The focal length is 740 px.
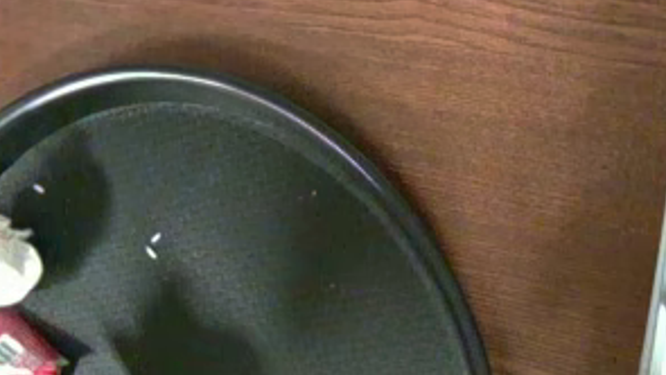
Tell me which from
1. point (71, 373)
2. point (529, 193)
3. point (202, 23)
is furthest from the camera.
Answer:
point (71, 373)

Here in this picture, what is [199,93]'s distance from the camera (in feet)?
1.182

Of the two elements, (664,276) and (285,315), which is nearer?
(664,276)

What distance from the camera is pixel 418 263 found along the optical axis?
0.318m

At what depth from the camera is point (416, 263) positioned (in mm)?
319

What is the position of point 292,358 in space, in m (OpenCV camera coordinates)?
(-0.019, 0.082, 0.349)

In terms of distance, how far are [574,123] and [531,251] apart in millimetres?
56

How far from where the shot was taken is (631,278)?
0.933 ft

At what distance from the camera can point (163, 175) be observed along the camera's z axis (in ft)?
1.253

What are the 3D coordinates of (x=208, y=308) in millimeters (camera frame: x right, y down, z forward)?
(-60, 61, 370)

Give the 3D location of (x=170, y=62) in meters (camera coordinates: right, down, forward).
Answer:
(-0.079, -0.061, 0.386)

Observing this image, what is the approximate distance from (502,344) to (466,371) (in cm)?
2.0

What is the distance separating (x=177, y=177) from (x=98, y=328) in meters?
0.095

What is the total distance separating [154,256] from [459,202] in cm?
16.2

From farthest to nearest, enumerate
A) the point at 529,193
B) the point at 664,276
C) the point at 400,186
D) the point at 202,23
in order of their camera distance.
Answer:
1. the point at 202,23
2. the point at 400,186
3. the point at 529,193
4. the point at 664,276

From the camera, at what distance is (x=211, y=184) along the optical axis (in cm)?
37.0

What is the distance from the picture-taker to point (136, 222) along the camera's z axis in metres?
0.389

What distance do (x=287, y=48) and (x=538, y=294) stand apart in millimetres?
163

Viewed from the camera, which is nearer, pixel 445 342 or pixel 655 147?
pixel 655 147

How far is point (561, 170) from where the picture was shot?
0.980 feet

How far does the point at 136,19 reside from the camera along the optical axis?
396mm

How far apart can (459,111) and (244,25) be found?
116 millimetres

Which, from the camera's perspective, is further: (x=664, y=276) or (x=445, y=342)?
(x=445, y=342)
